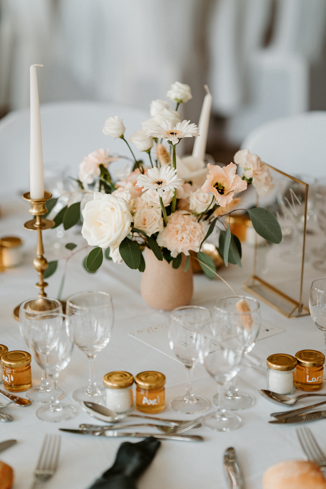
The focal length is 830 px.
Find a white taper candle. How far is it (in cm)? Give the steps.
Location: (35, 140)
Edge pixels: (34, 64), (37, 198)
Apparent span = √((37 - 34)² + (198 - 64)²) = 134 px
Physical span ≈ 21.8 cm
Depth = focal length × physical span / apparent span = 830 × 21.8 / 134 = 135.0 cm
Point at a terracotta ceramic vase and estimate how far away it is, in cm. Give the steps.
Location: (165, 283)
Edge pixels: (144, 252), (186, 305)
Apparent span = √((186 - 144)² + (305 - 252)²) = 68 px
Physical span ≈ 11.9 cm
Depth = focal length × physical span / apparent span = 830 × 11.9 / 68 = 145.2 cm
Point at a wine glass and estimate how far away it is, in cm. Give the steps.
Location: (223, 360)
Edge pixels: (220, 430), (226, 297)
Apparent span = √((226 - 220)² + (430 - 297)²) = 133 px
Physical span ≈ 18.6 cm
Depth = focal length × physical span / apparent span = 830 × 18.6 / 133 = 116.1 cm
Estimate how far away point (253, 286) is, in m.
1.602
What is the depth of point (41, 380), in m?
1.281
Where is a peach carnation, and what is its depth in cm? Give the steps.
Location: (182, 233)
Edge pixels: (159, 245), (204, 222)
Apparent span = √((204 - 159)² + (245 - 222)²) = 51 px
Physical span ≈ 8.3 cm
Depth = focal length × physical span / apparent span = 830 × 8.3 / 51 = 135.1 cm
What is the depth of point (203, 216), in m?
1.405
